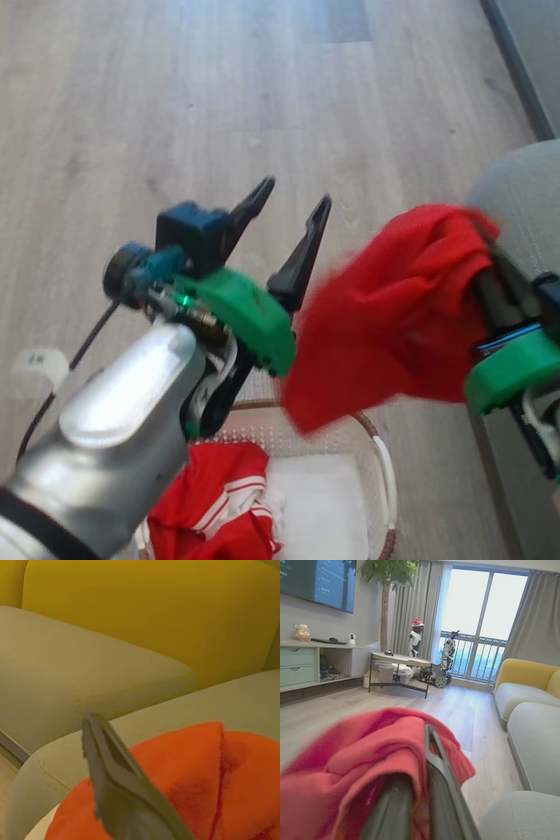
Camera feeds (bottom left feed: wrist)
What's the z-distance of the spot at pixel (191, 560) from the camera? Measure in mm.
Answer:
Depth: 1320 mm.
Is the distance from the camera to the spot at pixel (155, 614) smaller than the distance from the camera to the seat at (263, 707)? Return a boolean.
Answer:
false
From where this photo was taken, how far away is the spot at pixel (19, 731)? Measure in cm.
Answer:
I'd say 101.8 cm.
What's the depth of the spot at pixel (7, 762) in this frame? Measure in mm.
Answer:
It's 1132 mm away.
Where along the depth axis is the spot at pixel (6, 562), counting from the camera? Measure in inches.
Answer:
About 73.1 in from the camera.
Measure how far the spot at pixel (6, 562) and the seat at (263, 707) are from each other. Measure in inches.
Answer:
That's roughly 60.1 in.
